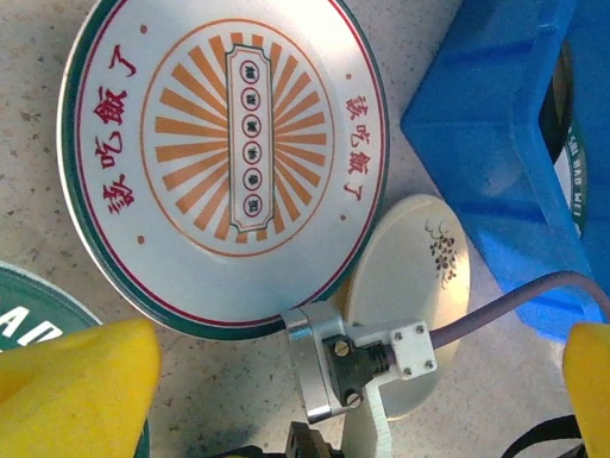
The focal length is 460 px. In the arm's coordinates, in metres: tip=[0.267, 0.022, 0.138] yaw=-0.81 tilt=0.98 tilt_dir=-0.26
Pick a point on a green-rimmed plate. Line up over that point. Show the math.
Green-rimmed plate: pixel (20, 302)
Where the gripper would land: (117, 268)
Error right in the picture ≈ -0.027 m
Error up in the picture ≈ -0.007 m
Picture right, in the arm's axes = (cos(yaw), sin(yaw)) = (cos(-0.81), sin(-0.81)) = (0.689, -0.724)
Picture up, in the arm's axes = (-sin(yaw), cos(yaw)) = (0.724, 0.689)
Move = error right × picture right + error up × picture up = -0.027 × (0.689, -0.724) + (-0.007) × (0.724, 0.689) = (-0.024, 0.015) m
New position = tip + move = (0.267, 0.022) + (-0.024, 0.015) = (0.243, 0.037) m
Length of the move = √((-0.024)² + 0.015²) = 0.028 m
Lined up before moving (within 0.02 m)? 0.028 ≥ 0.02, so no
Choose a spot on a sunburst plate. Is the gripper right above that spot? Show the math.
Sunburst plate: pixel (228, 130)
Where the gripper would land: (117, 268)
Error right in the picture ≈ 0.055 m
Error up in the picture ≈ 0.053 m
Picture right, in the arm's axes = (cos(yaw), sin(yaw)) = (cos(-0.81), sin(-0.81)) = (0.689, -0.724)
Picture up, in the arm's axes = (-sin(yaw), cos(yaw)) = (0.724, 0.689)
Move = error right × picture right + error up × picture up = 0.055 × (0.689, -0.724) + 0.053 × (0.724, 0.689) = (0.076, -0.003) m
New position = tip + move = (0.267, 0.022) + (0.076, -0.003) = (0.343, 0.019) m
Length of the move = √(0.076² + (-0.003)²) = 0.076 m
Lined up (within 0.02 m)? 0.076 ≥ 0.02, so no
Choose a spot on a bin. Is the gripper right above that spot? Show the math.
Bin: pixel (532, 130)
Where the gripper would land: (117, 268)
Error right in the picture ≈ 0.183 m
Error up in the picture ≈ 0.056 m
Picture right, in the arm's axes = (cos(yaw), sin(yaw)) = (cos(-0.81), sin(-0.81)) = (0.689, -0.724)
Picture up, in the arm's axes = (-sin(yaw), cos(yaw)) = (0.724, 0.689)
Move = error right × picture right + error up × picture up = 0.183 × (0.689, -0.724) + 0.056 × (0.724, 0.689) = (0.167, -0.094) m
New position = tip + move = (0.267, 0.022) + (0.167, -0.094) = (0.434, -0.072) m
Length of the move = √(0.167² + (-0.094)²) = 0.192 m
Lined up (within 0.02 m)? 0.192 ≥ 0.02, so no
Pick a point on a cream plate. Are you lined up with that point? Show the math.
Cream plate: pixel (419, 261)
Where the gripper would land: (117, 268)
Error right in the picture ≈ 0.226 m
Error up in the picture ≈ -0.035 m
Picture right, in the arm's axes = (cos(yaw), sin(yaw)) = (cos(-0.81), sin(-0.81)) = (0.689, -0.724)
Picture up, in the arm's axes = (-sin(yaw), cos(yaw)) = (0.724, 0.689)
Move = error right × picture right + error up × picture up = 0.226 × (0.689, -0.724) + (-0.035) × (0.724, 0.689) = (0.130, -0.188) m
New position = tip + move = (0.267, 0.022) + (0.130, -0.188) = (0.397, -0.166) m
Length of the move = √(0.130² + (-0.188)²) = 0.229 m
Lined up (within 0.02 m)? 0.229 ≥ 0.02, so no
